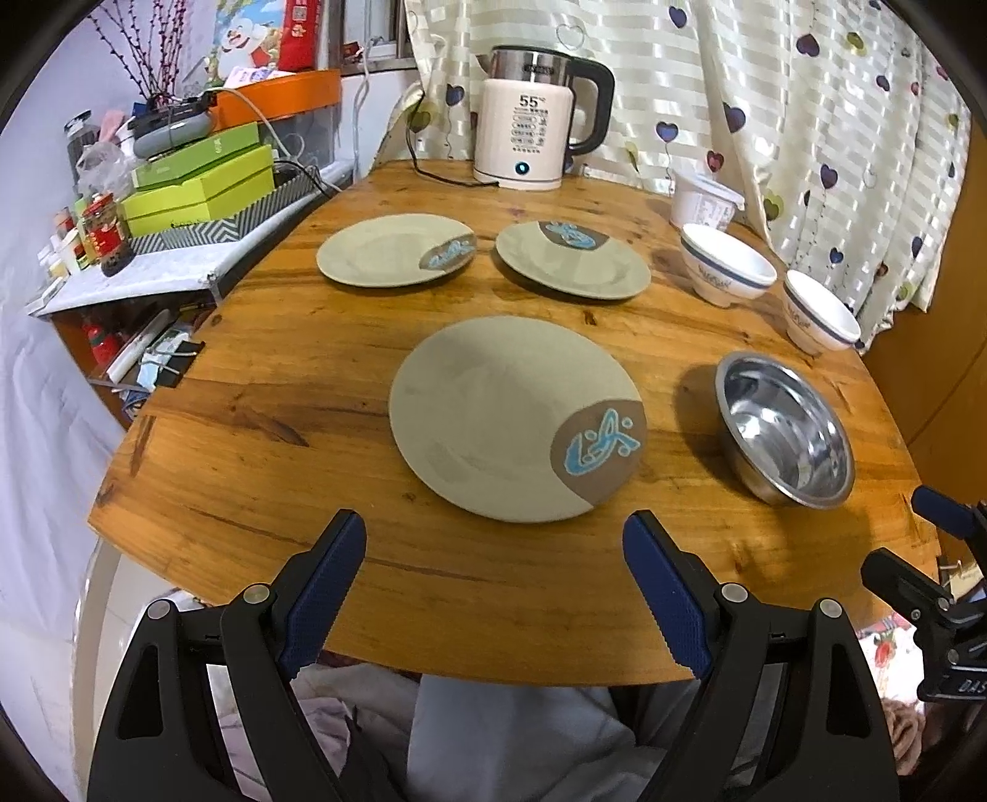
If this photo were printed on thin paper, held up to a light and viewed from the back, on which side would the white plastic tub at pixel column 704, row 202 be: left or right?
Left
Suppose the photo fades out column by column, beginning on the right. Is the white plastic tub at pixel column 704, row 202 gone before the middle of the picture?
Yes
